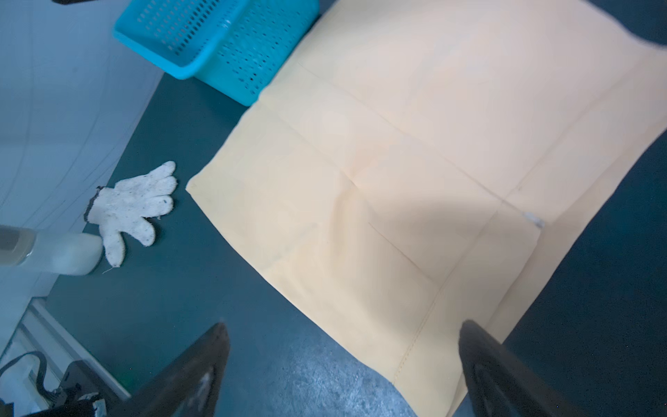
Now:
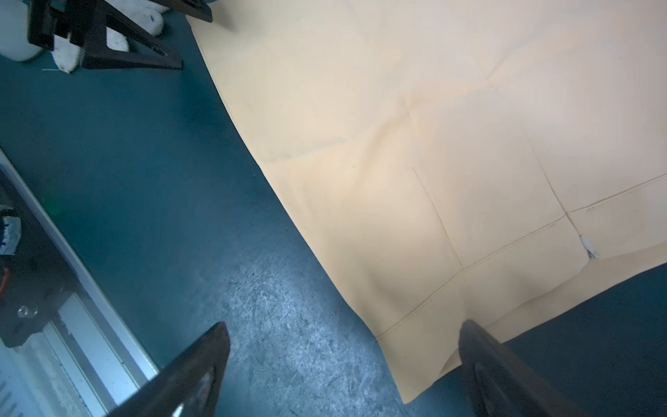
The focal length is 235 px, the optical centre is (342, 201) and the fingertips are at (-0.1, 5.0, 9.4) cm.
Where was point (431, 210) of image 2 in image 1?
[394, 251]
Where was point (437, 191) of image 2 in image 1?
[392, 233]
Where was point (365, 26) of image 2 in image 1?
[302, 135]
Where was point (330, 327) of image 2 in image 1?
[358, 390]
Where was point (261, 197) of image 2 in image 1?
[273, 301]
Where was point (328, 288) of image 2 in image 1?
[343, 354]
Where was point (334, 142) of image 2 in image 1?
[308, 229]
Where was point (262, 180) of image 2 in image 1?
[267, 286]
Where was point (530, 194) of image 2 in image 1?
[465, 198]
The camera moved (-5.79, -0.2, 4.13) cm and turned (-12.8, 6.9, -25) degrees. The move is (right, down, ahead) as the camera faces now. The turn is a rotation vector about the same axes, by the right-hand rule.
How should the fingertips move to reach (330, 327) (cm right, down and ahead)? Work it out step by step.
Match in image 1: (358, 390)
Lens distortion: small
Corrected for the turn = (358, 390) rotated by (12.8, -6.9, 25) degrees = (269, 304)
Disparity in x = 269 - 330 = -61 px
Pixels from centre = 269 - 342 = -73 px
Depth = (focal length * move right - pixels from centre * move ahead) / disparity = (235 * (-5.79) - (-73) * 4.13) / (-61) = (-1360.65 - (-301.49)) / (-61) = -1059.16 / (-61) = 17.4 cm
Right of the camera ~ -0.9 cm
Down from the camera ~ 8.8 cm
From the fingertips = (right, down, depth) - fingertips = (-0.9, 8.8, 17.4) - (-0.1, 5.0, 9.4) = (-0.8, 3.8, 8.0) cm
Would the fingertips close on that exact spot? no
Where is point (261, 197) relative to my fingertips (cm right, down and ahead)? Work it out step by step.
Match in image 1: (273, 301)
Lens distortion: small
Corrected for the turn = (273, 301) rotated by (12.8, -6.9, 25) degrees = (221, 205)
Disparity in x = 221 - 261 = -40 px
Pixels from centre = 221 - 342 = -121 px
Depth = (focal length * move right - pixels from centre * move ahead) / disparity = (235 * (-5.79) - (-121) * 4.13) / (-40) = (-1360.65 - (-499.73)) / (-40) = -860.92 / (-40) = 21.5 cm
Right of the camera = (x - centre x) * depth / focal length = (261 - 342) * 21.5 / 235 = -7.4 cm
Down from the camera = (y - centre y) * depth / focal length = (197 - 201) * 21.5 / 235 = -0.4 cm
From the fingertips = (right, down, depth) - fingertips = (-7.4, -0.4, 21.5) - (-0.1, 5.0, 9.4) = (-7.3, -5.4, 12.1) cm
Would the fingertips close on that exact spot? no
